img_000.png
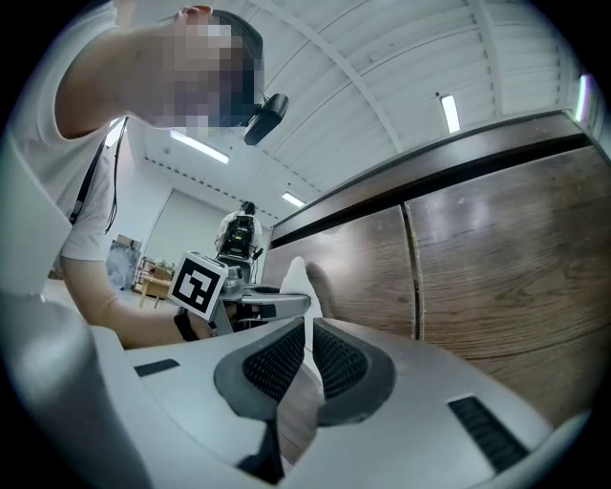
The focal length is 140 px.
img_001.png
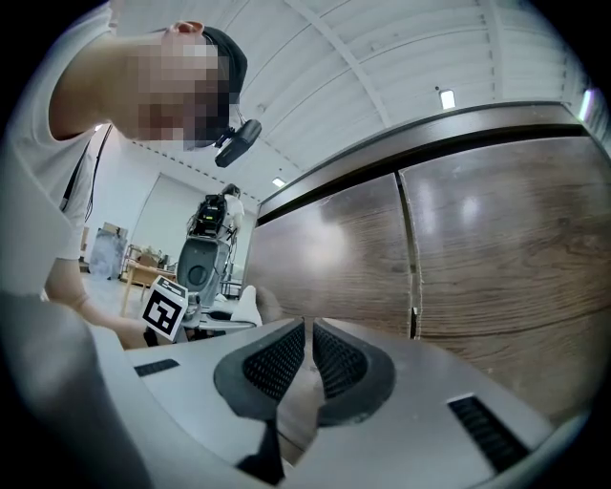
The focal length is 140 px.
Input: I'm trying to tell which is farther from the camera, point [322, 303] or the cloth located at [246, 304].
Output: the cloth located at [246, 304]
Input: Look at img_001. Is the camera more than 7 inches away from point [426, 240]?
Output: no
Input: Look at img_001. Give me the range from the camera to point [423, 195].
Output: 5.5 inches
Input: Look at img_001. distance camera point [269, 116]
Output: 71.4 inches
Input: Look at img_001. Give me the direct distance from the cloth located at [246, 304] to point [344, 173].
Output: 11.9 inches
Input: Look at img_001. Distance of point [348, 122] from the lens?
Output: 72.5 inches
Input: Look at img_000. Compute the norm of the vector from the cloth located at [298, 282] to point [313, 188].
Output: 130.2 inches
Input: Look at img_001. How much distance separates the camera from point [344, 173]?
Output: 9.1 inches
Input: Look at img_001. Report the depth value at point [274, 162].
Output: 109.3 inches
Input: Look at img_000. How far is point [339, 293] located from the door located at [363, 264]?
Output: 2.4 inches
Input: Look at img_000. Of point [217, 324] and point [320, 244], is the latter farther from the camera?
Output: yes
